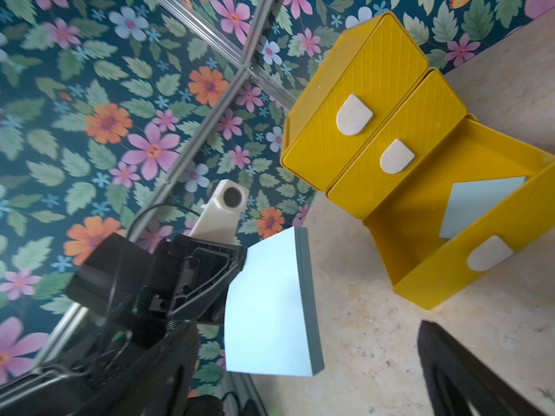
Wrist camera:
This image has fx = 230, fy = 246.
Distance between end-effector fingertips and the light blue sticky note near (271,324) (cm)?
5.1 cm.
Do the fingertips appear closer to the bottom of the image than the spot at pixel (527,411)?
No.
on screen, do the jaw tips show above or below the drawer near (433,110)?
Below.
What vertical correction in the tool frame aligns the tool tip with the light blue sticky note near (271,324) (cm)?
3.5 cm down.
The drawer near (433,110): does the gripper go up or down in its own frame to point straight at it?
Up.
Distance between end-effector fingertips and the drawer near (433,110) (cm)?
27.5 cm.
